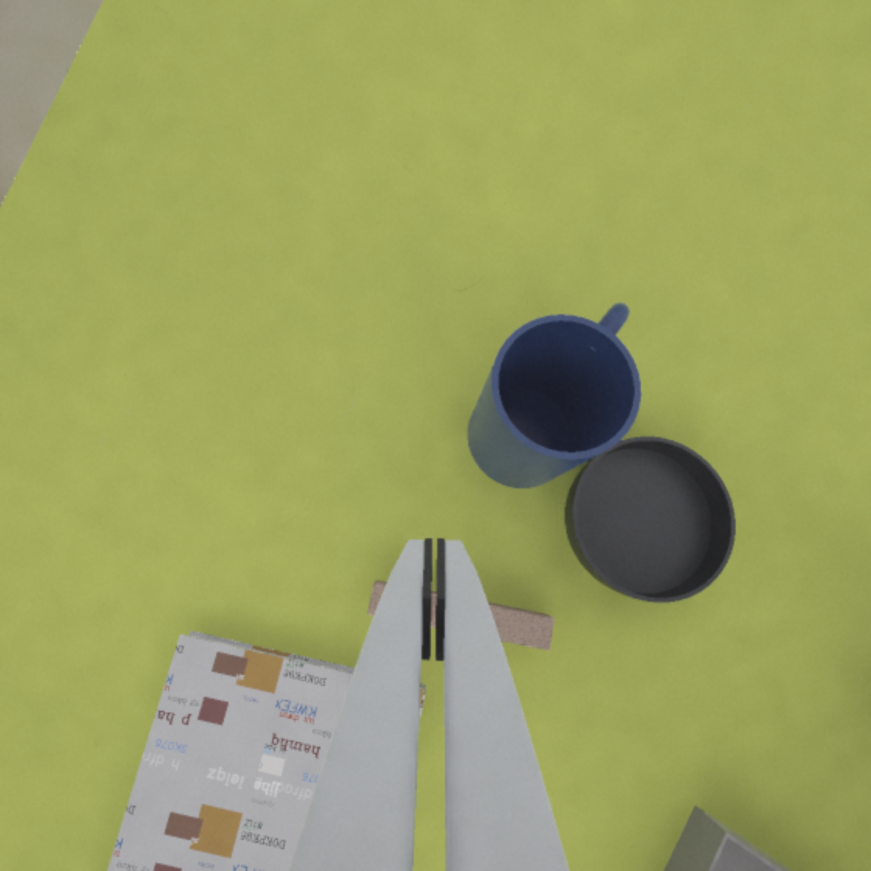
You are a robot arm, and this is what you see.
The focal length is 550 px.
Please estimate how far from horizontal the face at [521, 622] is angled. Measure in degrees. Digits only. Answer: 0
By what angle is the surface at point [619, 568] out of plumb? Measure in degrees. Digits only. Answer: 90
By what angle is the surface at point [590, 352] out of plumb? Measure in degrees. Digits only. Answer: 0
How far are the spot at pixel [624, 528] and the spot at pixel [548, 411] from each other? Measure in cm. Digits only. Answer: 8
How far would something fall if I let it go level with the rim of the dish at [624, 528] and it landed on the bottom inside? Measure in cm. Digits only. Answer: 2
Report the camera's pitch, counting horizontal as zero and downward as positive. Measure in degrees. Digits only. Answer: 77
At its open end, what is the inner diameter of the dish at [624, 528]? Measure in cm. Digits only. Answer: 9
